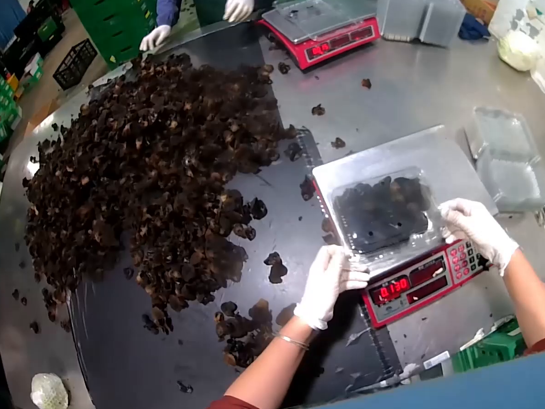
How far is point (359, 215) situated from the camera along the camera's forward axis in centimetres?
40.3

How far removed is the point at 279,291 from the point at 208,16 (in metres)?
0.983

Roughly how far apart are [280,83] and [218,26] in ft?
1.589

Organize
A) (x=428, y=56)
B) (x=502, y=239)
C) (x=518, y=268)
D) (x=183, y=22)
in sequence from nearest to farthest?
1. (x=518, y=268)
2. (x=502, y=239)
3. (x=428, y=56)
4. (x=183, y=22)

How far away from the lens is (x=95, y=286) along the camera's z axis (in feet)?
1.992

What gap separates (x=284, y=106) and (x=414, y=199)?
429mm

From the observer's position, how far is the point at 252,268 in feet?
1.836

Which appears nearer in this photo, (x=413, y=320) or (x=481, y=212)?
(x=481, y=212)

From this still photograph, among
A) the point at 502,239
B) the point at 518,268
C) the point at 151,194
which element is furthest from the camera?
the point at 151,194

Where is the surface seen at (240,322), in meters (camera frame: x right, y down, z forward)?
(-0.070, 0.222, 0.505)

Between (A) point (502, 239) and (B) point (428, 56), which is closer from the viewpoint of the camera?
(A) point (502, 239)

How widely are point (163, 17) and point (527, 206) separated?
1.316 meters

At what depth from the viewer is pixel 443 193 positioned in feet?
1.399

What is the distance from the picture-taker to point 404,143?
1.588 feet

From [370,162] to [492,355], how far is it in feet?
1.494

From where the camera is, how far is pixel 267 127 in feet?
2.127

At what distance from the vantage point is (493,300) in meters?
0.418

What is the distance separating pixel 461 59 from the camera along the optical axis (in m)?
0.691

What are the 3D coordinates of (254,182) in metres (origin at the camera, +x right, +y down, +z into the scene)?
(-0.041, -0.049, 0.640)

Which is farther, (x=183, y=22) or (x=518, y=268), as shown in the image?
(x=183, y=22)

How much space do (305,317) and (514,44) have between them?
98.8 cm

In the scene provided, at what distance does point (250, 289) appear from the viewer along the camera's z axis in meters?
0.542

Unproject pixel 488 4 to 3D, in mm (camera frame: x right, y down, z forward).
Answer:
(830, -869, 692)
